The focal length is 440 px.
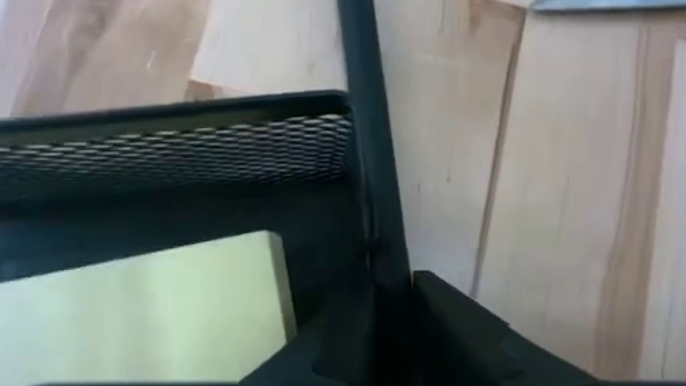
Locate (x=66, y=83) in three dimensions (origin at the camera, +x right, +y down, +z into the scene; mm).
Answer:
(-69, -27, 112)

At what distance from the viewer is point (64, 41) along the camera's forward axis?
0.113 m

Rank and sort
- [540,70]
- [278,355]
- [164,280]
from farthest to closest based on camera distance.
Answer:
[540,70]
[164,280]
[278,355]

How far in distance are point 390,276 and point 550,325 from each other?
0.040m

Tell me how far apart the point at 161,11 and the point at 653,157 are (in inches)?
5.07

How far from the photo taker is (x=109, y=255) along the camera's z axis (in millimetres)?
114

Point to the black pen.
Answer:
(375, 258)

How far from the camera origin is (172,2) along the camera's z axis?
11.5cm

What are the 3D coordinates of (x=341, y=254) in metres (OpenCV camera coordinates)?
(0.000, 0.016, 0.112)

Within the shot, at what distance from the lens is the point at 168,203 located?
0.377 ft

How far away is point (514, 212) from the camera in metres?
0.105

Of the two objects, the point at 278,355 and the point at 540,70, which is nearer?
the point at 278,355

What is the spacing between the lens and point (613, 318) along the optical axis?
100 mm

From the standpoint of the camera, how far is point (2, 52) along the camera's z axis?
0.113 metres

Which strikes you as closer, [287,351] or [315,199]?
[287,351]

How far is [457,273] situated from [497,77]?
5.0cm

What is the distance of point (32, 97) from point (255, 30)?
58 mm

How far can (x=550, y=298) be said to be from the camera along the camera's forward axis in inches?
3.98
